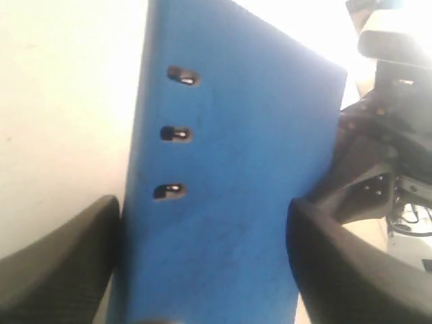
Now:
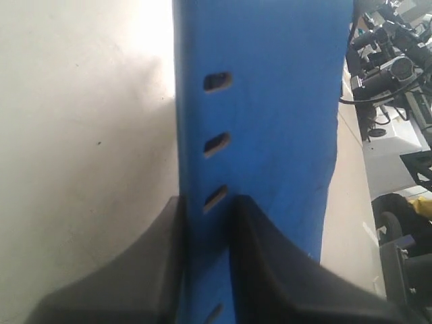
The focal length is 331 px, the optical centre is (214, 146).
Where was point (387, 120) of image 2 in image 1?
[416, 219]
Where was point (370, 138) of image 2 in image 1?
[394, 234]
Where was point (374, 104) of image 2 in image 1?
[403, 201]
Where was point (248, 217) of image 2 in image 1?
on the gripper
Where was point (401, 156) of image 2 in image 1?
[423, 260]
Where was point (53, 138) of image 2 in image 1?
[119, 185]
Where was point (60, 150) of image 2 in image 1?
[122, 198]
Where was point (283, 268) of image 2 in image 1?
on the gripper
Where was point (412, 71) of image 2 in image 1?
out of view
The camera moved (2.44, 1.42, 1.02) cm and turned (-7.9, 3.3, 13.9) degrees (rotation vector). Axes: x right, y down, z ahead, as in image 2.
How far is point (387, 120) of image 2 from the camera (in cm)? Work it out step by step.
Same point in image 1: (416, 219)
Lens distortion: small
Corrected for the turn = (416, 219) rotated by (7.9, -3.3, -13.9) degrees = (395, 125)
Parallax in x = 395 − 387 = 8 px, too small to triangulate
Estimated depth ≈ 103.9 cm
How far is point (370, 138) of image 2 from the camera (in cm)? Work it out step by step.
Same point in image 1: (394, 234)
Lens distortion: small
Corrected for the turn = (394, 234) rotated by (7.9, -3.3, -13.9) degrees = (377, 144)
Parallax in x = 377 − 370 = 7 px, too small to triangulate
Estimated depth ≈ 111.7 cm
